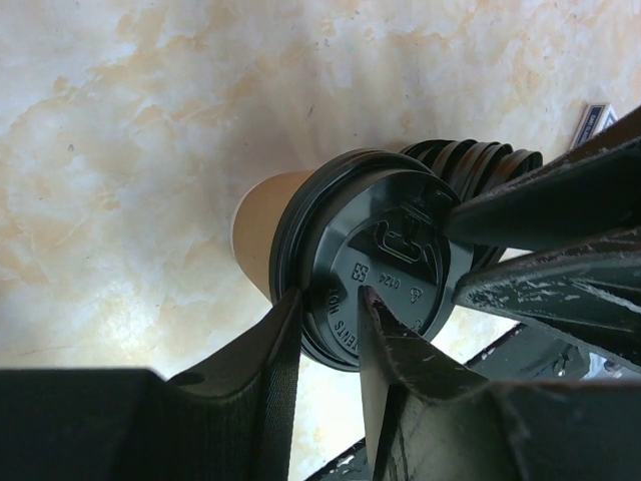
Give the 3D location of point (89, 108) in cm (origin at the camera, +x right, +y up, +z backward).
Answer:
(-10.1, 5.8, -19.0)

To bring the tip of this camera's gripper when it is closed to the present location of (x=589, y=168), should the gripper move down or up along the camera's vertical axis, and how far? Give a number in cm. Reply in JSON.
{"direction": "up", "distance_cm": 4.3}

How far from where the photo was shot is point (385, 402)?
3.08 inches

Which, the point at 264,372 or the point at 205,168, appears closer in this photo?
the point at 264,372

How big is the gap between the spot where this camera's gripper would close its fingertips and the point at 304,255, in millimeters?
16

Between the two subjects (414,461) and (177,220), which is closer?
(414,461)

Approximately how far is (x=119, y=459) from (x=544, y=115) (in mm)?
404

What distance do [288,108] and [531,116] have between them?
22.3 cm

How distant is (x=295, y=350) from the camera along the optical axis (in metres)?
0.130

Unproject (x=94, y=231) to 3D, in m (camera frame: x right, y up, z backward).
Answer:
(-0.104, 0.004, -0.199)

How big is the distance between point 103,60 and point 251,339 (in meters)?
0.157

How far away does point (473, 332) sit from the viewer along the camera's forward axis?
36.2 centimetres

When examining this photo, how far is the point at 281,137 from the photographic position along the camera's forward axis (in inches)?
9.44

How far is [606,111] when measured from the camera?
37.8 centimetres

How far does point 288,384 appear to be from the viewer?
0.112 metres

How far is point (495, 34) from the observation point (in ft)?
1.022

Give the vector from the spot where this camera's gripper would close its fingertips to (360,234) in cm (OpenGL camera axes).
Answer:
(1.1, 2.1, -0.5)

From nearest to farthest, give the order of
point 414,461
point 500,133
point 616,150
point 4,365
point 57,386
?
1. point 57,386
2. point 414,461
3. point 616,150
4. point 4,365
5. point 500,133

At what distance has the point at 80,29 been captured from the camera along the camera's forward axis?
183mm

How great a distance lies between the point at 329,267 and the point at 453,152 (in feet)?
0.429

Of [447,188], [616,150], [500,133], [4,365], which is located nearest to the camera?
[616,150]

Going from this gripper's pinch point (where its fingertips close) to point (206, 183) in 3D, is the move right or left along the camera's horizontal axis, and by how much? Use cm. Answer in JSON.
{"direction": "left", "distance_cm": 6.1}

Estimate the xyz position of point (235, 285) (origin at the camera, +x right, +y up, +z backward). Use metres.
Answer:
(-0.047, -0.025, -0.241)

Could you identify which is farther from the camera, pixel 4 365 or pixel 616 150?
pixel 4 365

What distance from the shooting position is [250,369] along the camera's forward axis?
0.262 feet

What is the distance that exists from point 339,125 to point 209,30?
87 millimetres
